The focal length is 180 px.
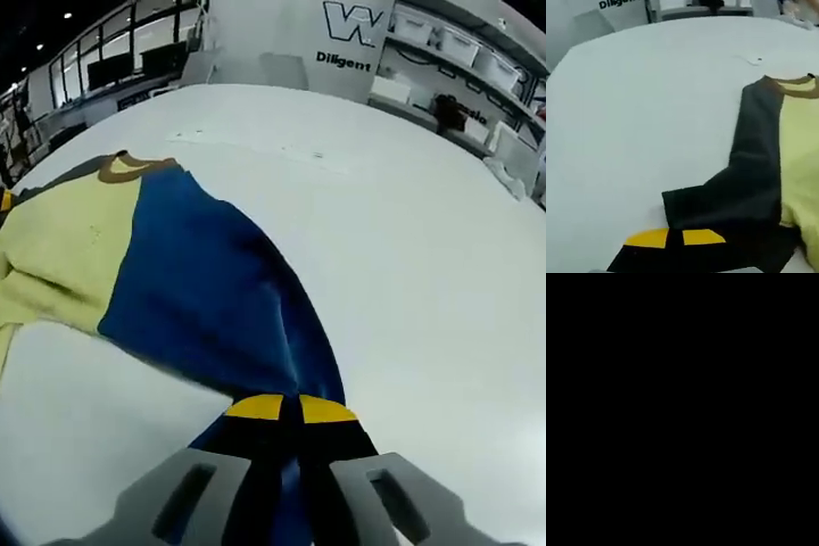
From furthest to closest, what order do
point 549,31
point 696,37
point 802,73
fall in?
1. point 549,31
2. point 696,37
3. point 802,73

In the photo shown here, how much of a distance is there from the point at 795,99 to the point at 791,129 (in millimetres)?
73

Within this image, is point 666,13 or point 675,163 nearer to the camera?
point 675,163

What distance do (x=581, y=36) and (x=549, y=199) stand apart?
1629 millimetres

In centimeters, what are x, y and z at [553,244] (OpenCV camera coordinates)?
(-11.2, 9.4, 10.9)

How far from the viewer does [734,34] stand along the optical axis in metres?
0.482

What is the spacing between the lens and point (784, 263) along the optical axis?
0.089 m

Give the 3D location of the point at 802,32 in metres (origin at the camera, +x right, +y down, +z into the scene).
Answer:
(0.596, -0.514, 0.644)

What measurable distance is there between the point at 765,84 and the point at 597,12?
1.880 m

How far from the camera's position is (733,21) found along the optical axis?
0.662m

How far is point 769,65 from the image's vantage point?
1.030ft

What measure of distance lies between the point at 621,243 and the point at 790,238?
126 millimetres

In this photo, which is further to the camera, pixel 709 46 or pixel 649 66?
pixel 709 46

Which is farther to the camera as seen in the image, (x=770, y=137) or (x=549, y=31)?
(x=549, y=31)

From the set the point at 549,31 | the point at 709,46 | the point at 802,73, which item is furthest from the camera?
the point at 549,31

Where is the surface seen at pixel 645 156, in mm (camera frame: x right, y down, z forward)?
(-37, 20, 175)

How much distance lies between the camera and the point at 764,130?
0.174 m

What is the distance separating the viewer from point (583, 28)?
4.045 ft

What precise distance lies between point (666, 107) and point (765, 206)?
16.6 cm

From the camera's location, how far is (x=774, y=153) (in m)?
0.152

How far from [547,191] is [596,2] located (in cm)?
241.1

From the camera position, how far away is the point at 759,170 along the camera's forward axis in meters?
0.135

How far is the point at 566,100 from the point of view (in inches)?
10.93
